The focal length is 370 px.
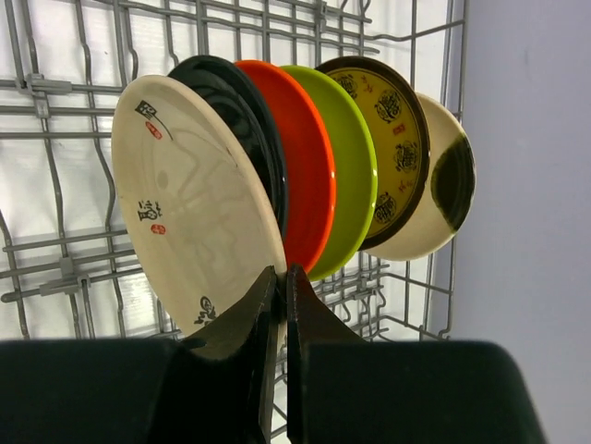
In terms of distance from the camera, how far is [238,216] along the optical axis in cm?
17.1

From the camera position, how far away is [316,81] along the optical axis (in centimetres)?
22.5

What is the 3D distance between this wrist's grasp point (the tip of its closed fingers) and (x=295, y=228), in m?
0.061

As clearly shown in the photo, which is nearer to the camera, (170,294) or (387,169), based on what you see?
(170,294)

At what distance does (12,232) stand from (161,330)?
0.414ft

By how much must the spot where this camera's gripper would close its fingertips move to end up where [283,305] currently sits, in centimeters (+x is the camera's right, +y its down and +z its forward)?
(0.2, 0.3, -5.1)

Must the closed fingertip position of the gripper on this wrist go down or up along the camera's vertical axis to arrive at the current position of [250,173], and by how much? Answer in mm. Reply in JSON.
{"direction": "up", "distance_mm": 39}

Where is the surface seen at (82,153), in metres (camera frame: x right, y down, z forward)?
(-0.146, -0.049, 0.246)

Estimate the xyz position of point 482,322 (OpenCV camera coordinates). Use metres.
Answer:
(0.271, 0.143, 0.529)

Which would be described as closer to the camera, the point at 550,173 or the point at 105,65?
the point at 105,65

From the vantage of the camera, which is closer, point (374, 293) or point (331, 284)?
point (331, 284)

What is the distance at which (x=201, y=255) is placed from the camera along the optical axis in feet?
0.677

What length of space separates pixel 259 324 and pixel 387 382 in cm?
6.0

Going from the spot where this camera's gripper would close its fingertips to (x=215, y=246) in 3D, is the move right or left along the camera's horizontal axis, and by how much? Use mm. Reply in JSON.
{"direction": "left", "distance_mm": 38}

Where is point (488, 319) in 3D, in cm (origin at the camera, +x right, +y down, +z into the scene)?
(27.6, 13.7, 52.3)

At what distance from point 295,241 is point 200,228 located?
0.053 m

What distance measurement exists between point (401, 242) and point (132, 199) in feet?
0.732

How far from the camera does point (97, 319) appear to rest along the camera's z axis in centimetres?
26.7

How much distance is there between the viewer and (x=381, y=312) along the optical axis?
1.503 feet

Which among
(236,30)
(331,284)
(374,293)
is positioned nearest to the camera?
(236,30)

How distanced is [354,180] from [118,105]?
133 mm

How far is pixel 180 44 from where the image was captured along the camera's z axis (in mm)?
272

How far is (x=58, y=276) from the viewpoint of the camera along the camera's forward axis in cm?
24.8

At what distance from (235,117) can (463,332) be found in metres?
0.514

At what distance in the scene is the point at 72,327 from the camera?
259 millimetres

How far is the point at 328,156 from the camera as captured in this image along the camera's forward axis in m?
0.190

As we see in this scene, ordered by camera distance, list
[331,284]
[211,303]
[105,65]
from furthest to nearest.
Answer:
[331,284] → [105,65] → [211,303]
